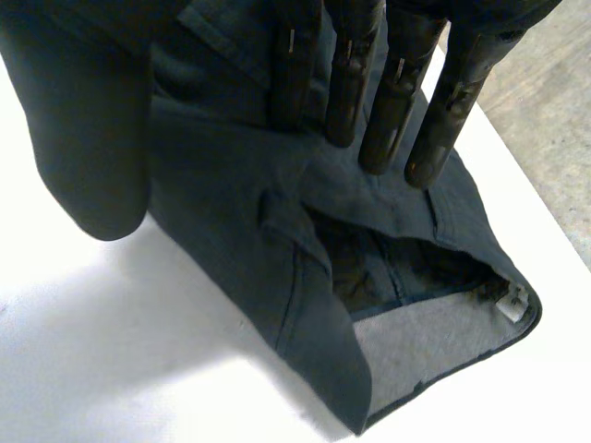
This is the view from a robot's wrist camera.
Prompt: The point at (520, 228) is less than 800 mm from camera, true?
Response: yes

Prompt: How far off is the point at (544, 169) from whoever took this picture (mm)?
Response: Its depth is about 554 mm.

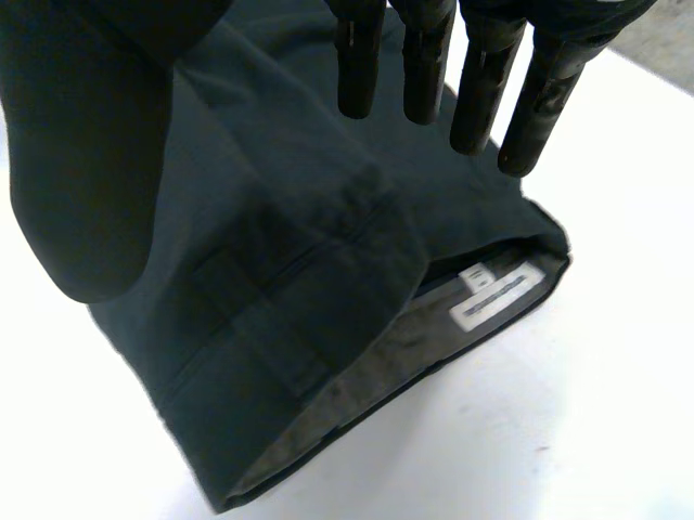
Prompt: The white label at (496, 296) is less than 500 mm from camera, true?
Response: yes

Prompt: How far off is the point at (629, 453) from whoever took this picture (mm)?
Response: Its depth is about 230 mm.

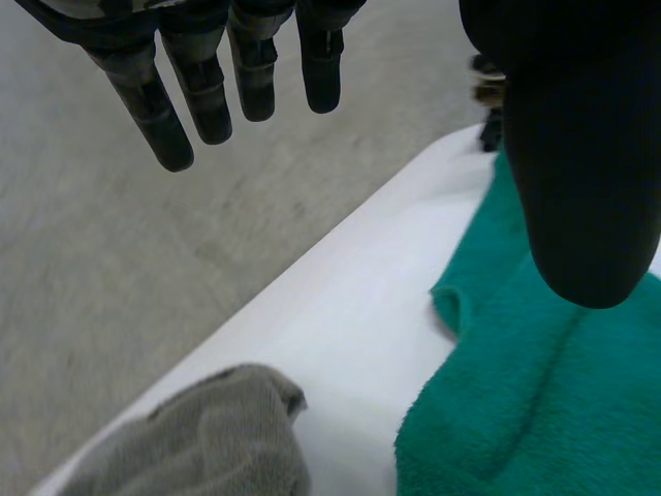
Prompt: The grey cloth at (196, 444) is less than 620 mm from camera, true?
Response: yes

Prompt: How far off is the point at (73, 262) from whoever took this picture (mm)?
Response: Its depth is about 539 mm.

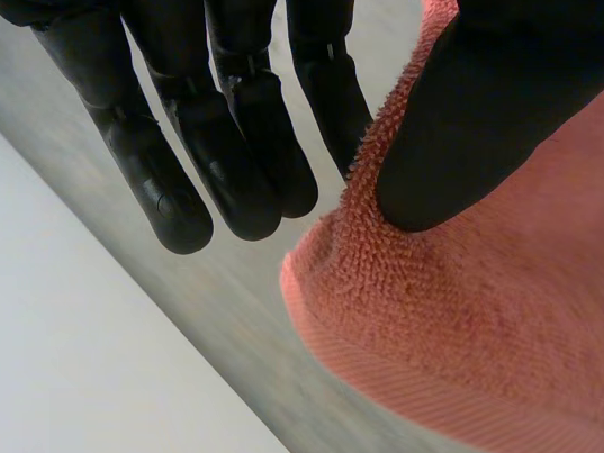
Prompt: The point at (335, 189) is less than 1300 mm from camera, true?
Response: yes

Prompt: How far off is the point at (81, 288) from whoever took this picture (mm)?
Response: Its depth is about 611 mm.

